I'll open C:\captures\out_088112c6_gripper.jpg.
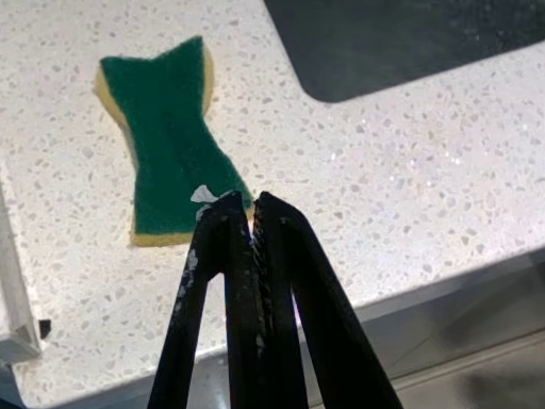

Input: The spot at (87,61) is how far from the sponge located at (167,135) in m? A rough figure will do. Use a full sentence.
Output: Measured point to point, the sponge located at (167,135) and the spot at (87,61) are 0.07 m apart.
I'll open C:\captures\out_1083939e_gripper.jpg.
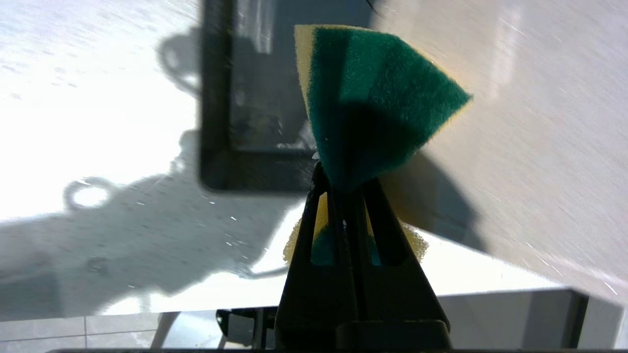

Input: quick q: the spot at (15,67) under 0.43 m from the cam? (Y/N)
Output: Y.
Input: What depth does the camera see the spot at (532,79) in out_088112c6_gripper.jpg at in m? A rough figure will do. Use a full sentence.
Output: The z-distance from the camera to the spot at (532,79) in out_088112c6_gripper.jpg is 0.36 m.
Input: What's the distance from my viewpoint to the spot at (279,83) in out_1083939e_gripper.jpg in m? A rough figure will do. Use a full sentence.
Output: The spot at (279,83) in out_1083939e_gripper.jpg appears at a camera distance of 0.26 m.
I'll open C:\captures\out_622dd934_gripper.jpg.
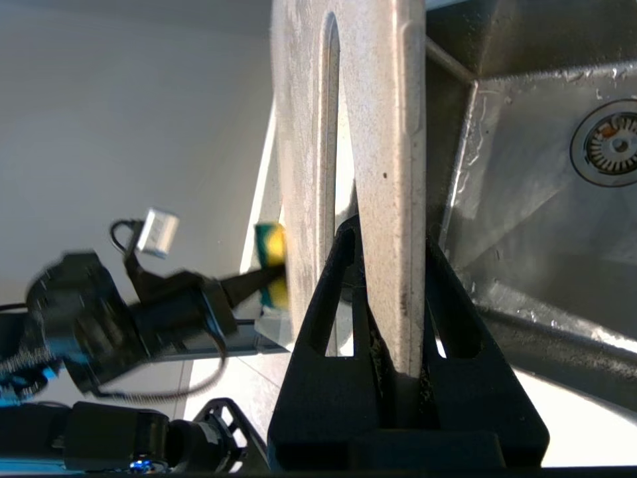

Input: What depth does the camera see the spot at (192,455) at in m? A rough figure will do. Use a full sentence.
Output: Relative to the camera, the spot at (192,455) sits at a depth of 0.63 m.
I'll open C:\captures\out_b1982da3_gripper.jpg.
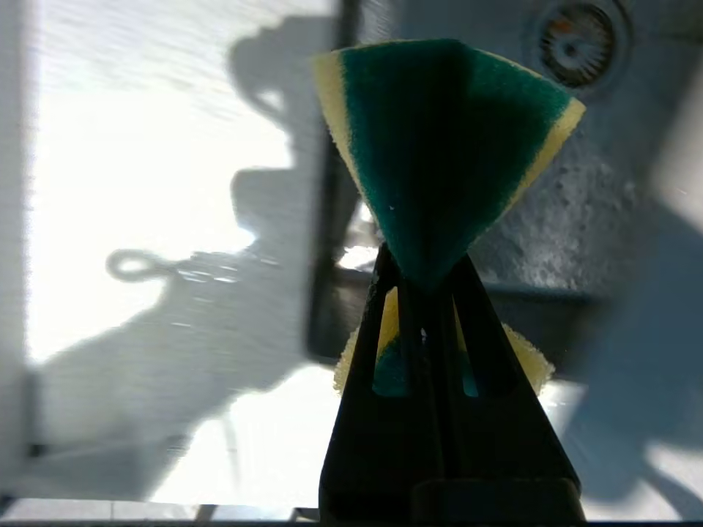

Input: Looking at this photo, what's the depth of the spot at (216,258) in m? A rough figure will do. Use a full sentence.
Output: The image puts the spot at (216,258) at a depth of 0.29 m.
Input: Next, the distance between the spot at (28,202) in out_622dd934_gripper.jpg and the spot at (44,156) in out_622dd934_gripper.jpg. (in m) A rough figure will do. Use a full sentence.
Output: The straight-line distance between the spot at (28,202) in out_622dd934_gripper.jpg and the spot at (44,156) in out_622dd934_gripper.jpg is 0.06 m.
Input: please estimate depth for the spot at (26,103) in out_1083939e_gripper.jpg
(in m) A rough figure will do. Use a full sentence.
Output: From the look of it, the spot at (26,103) in out_1083939e_gripper.jpg is 0.22 m from the camera.
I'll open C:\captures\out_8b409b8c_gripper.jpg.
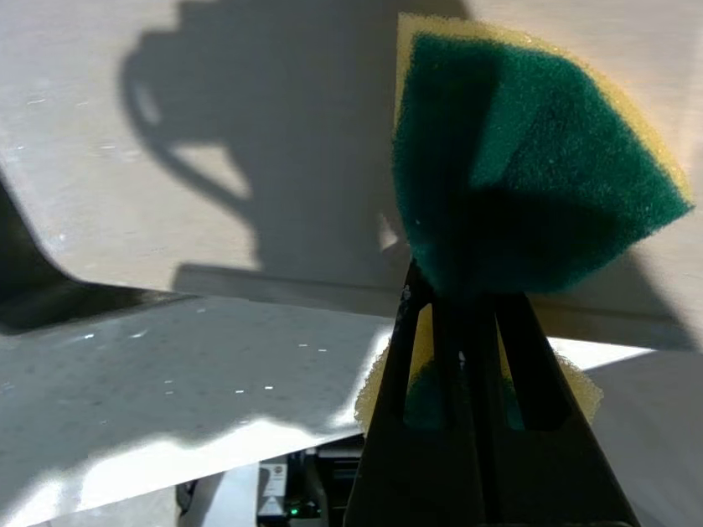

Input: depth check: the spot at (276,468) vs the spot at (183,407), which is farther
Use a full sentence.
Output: Between the spot at (276,468) and the spot at (183,407), the greater distance from the camera belongs to the spot at (276,468).
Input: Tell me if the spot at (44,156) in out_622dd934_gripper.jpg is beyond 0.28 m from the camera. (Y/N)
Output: Y.
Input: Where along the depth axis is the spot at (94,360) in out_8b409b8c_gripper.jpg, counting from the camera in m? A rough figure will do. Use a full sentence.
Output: The distance between the lens and the spot at (94,360) in out_8b409b8c_gripper.jpg is 0.29 m.
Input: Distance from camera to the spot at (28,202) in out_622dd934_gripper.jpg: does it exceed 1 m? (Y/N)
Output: N.
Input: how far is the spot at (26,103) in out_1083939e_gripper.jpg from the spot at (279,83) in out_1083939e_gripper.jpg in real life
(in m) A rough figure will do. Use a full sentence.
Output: Taking depth into account, the spot at (279,83) in out_1083939e_gripper.jpg and the spot at (26,103) in out_1083939e_gripper.jpg are 0.18 m apart.
